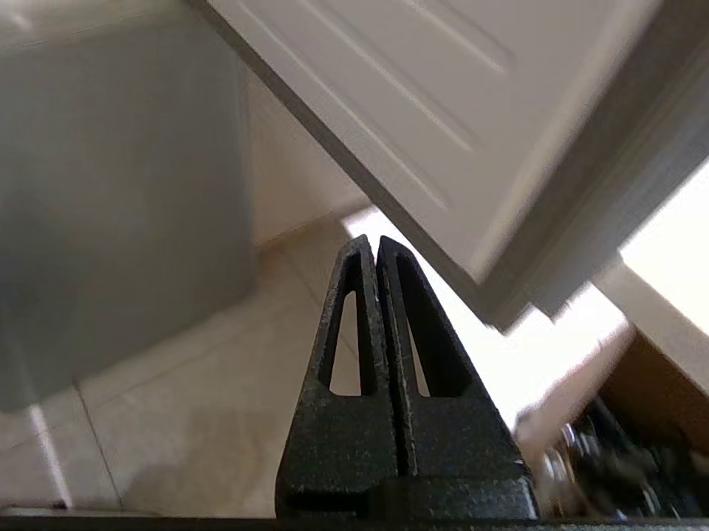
deeper of the surface at (x=203, y=35) and the surface at (x=425, y=214): surface at (x=203, y=35)
3D dist the surface at (x=12, y=494) to the surface at (x=425, y=214) (cm): 105.5
the surface at (x=73, y=417) depth (cm): 101.7
the surface at (x=43, y=400) camera distance (cm): 100.5
depth reading for the surface at (x=549, y=351) (cm): 124.7
estimated depth of the surface at (x=518, y=378) (cm): 119.0
straight-line distance the surface at (x=518, y=378) to the surface at (x=549, y=351) (cm): 12.9
